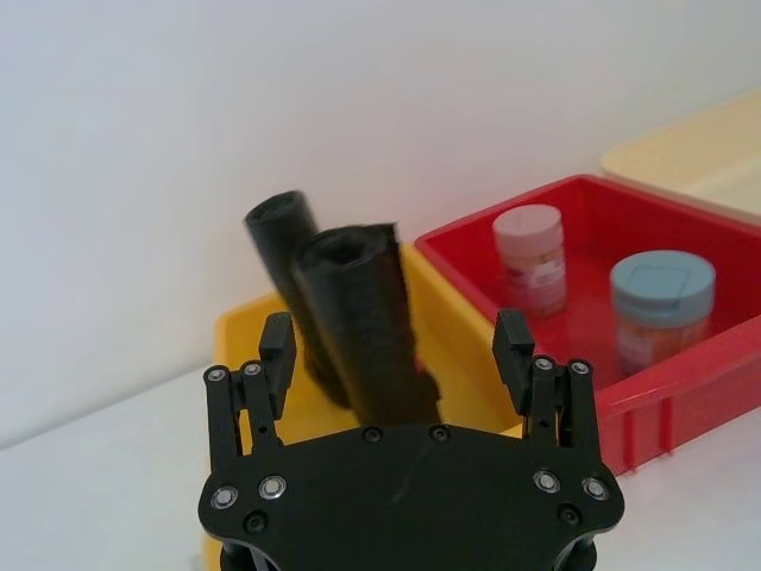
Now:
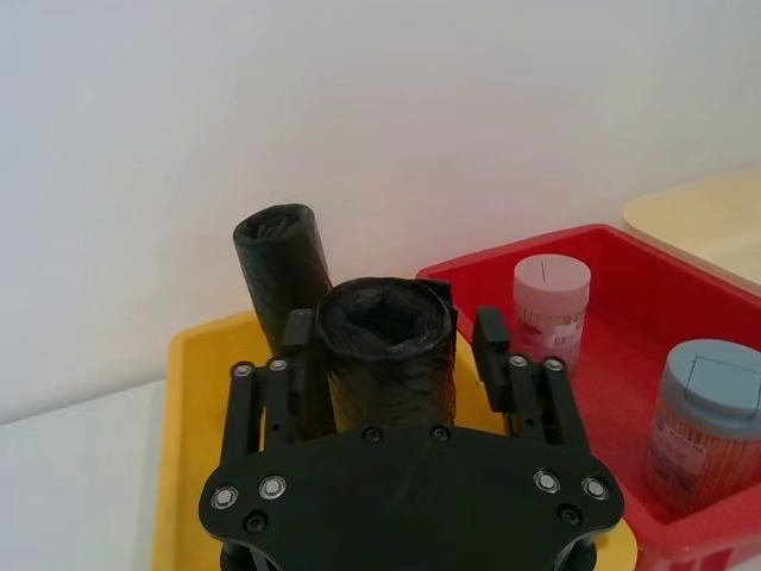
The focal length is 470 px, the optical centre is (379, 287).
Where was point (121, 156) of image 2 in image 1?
[157, 176]
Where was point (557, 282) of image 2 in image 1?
[529, 227]
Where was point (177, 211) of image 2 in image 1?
[206, 214]
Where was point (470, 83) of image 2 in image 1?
[437, 68]
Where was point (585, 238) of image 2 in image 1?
[566, 188]
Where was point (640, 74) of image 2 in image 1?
[601, 30]
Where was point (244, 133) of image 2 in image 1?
[250, 143]
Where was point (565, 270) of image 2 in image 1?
[539, 215]
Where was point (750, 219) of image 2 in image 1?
[736, 147]
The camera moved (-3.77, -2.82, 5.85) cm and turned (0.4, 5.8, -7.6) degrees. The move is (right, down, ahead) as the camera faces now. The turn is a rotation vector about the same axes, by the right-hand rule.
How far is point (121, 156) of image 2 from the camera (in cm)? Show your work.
Same point in image 1: (157, 176)
Lens distortion: small
With the camera's turn undone = (157, 176) rotated by (-0.4, -5.8, 7.6) degrees = (114, 140)
Shift in y = 140 − 156 = -16 px
Pixels from centre = 140 − 287 = -147 px
Depth = (focal length × move down − pixels from centre × move ahead) ÷ shift = (470 × (-2.82) − (-147) × 5.85) ÷ (-16) = (-1325.4 − (-859.95)) ÷ (-16) = -465.45 ÷ (-16) = 29.1 cm
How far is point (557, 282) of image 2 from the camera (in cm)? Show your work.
Same point in image 1: (529, 227)
Lens distortion: small
With the camera's turn undone = (529, 227) rotated by (-0.4, -5.8, 7.6) degrees = (484, 249)
Shift in x = 484 − 557 = -73 px
Pixels from centre = 484 − 379 = 105 px
Depth = (focal length × move right − pixels from centre × move ahead) ÷ shift = (470 × (-3.77) − 105 × 5.85) ÷ (-73) = (-1771.9 − 614.25) ÷ (-73) = -2386.15 ÷ (-73) = 32.7 cm
